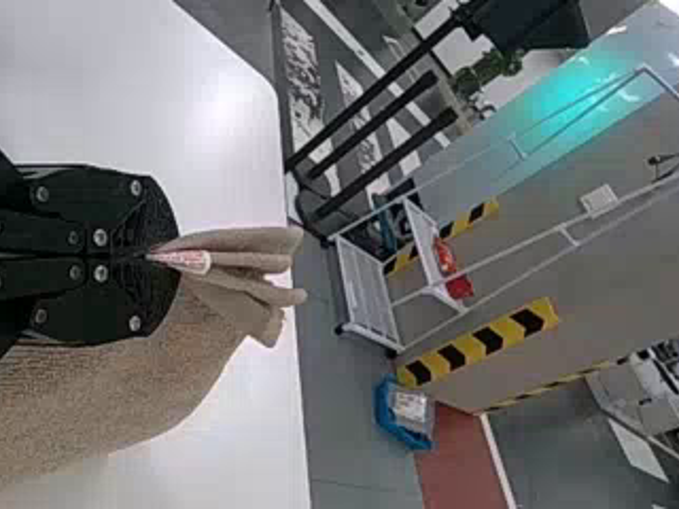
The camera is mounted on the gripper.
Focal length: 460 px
If I'm looking through this camera, how far away is pixel (94,79) (meters)? A rough figure will do. Just the number.
=> 0.5
Pixel (359,334) vs pixel (43,96): is the first one farther from the camera?
=> Yes.
What depth would a depth sensor at the camera report for pixel (389,334) (meters)? A rough figure will do. Just the number.
=> 2.3
